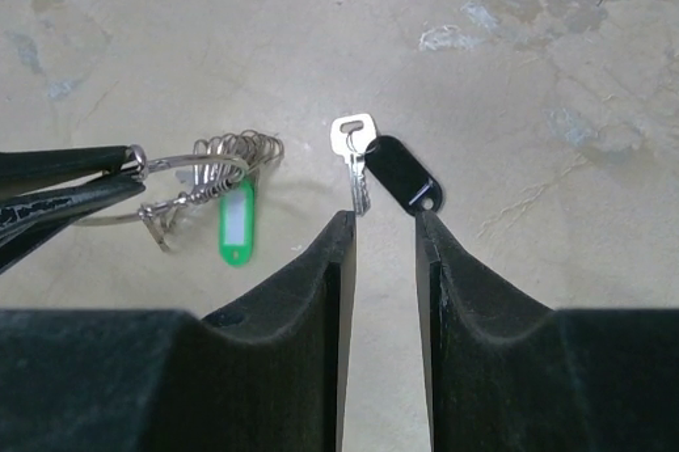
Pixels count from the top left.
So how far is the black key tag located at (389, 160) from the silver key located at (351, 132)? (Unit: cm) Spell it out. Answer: three centimetres
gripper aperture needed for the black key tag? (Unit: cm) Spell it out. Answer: two centimetres
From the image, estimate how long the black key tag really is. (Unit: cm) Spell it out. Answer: five centimetres
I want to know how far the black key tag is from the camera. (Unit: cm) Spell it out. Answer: twenty-six centimetres
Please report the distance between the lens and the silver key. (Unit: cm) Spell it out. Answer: twenty-seven centimetres
